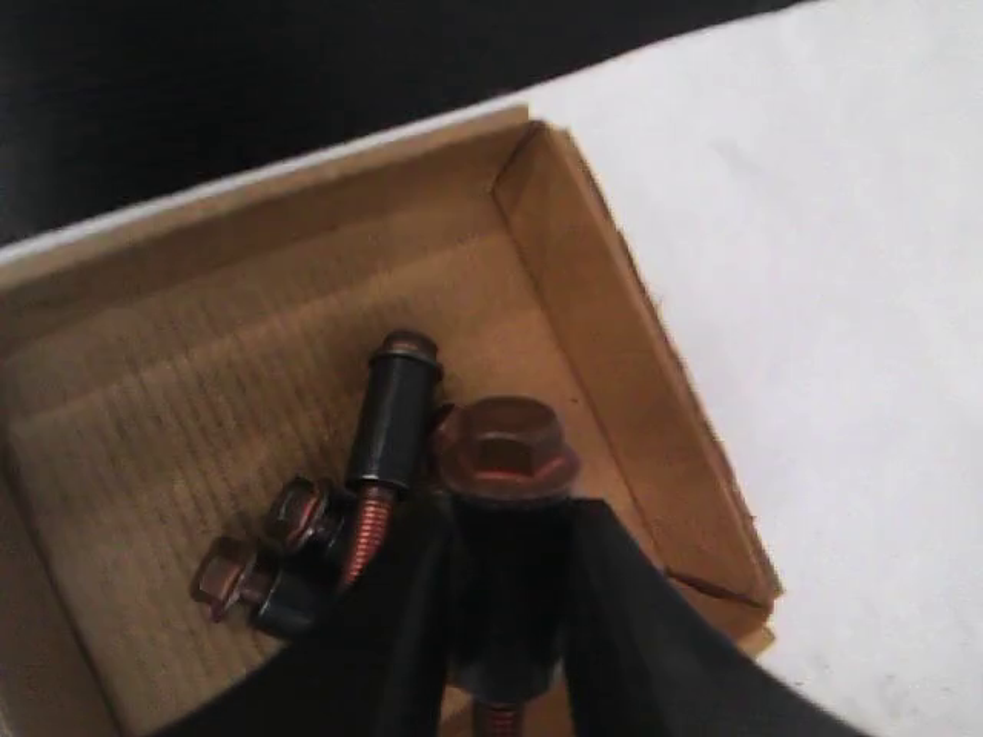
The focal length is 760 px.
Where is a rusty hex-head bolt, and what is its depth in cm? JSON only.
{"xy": [231, 579], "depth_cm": 18.8}
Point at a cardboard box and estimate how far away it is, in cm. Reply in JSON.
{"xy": [186, 346], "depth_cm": 21.3}
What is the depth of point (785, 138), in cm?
32.8
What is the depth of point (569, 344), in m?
0.239
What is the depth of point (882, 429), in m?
0.315
